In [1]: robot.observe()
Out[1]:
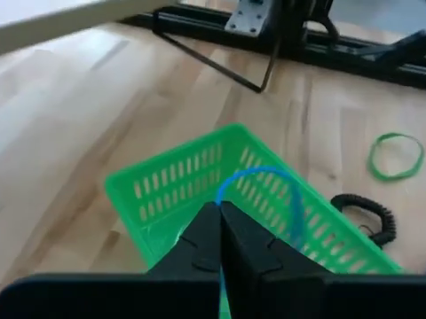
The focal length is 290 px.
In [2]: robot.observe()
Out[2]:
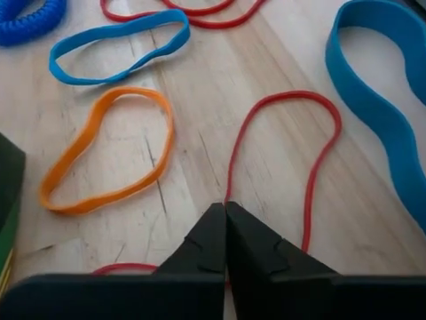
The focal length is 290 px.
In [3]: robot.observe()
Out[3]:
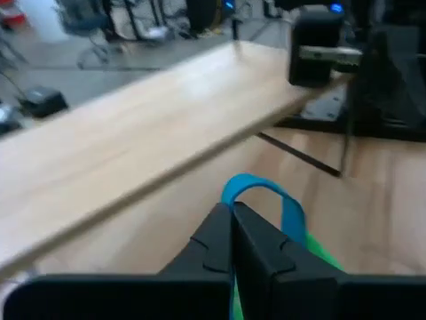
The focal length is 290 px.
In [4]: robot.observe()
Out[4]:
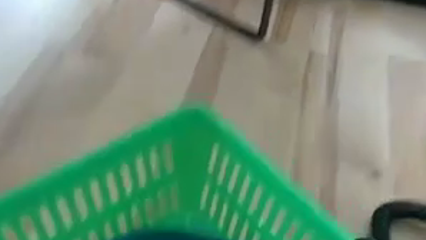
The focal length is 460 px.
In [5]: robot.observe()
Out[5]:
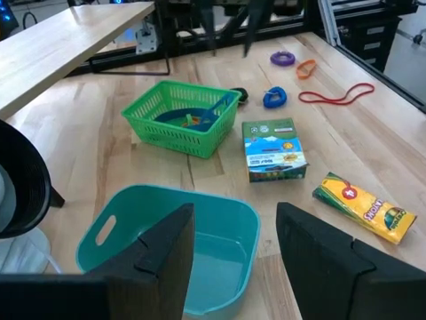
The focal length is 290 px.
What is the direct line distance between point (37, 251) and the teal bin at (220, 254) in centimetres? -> 20.4 cm.
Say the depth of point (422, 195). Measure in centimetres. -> 32.1 cm.
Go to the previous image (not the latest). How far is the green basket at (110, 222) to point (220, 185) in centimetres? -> 5.0 cm.
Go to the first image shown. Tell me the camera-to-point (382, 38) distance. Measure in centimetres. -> 49.7 cm.
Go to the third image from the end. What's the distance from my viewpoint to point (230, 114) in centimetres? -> 26.0 cm.
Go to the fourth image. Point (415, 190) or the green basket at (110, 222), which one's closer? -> The green basket at (110, 222).
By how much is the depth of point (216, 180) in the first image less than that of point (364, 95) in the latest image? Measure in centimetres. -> 24.6 cm.
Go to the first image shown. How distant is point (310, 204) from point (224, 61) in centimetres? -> 27.1 cm.
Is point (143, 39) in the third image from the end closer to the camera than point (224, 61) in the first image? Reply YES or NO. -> NO.
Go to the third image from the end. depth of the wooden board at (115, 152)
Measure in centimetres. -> 24.5 cm.
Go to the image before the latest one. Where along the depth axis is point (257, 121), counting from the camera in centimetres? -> 28.5 cm.
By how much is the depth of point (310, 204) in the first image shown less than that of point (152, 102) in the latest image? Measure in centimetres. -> 28.8 cm.
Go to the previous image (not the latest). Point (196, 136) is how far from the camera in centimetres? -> 20.6 cm.
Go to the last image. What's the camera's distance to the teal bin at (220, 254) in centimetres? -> 29.5 cm.
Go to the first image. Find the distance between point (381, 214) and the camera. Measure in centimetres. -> 24.5 cm.
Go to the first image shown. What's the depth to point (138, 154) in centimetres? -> 26.7 cm.
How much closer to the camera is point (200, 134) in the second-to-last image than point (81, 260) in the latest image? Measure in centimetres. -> 4.2 cm.
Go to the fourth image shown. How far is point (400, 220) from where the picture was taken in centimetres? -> 23.3 cm.
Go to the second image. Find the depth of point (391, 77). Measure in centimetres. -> 13.9 cm.
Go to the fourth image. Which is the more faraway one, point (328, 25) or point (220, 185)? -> Point (328, 25).
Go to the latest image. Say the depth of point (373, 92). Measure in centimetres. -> 48.8 cm.
